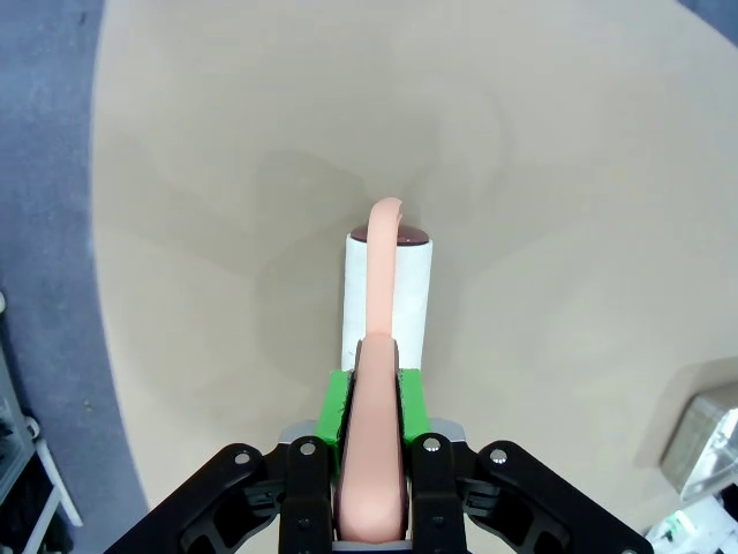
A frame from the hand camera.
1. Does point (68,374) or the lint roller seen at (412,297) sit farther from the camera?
point (68,374)
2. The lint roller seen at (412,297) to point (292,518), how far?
12.9 cm
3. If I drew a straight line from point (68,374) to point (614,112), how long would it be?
155.4 cm
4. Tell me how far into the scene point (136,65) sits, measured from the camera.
18.4 cm
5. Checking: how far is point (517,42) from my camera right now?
21.6 cm
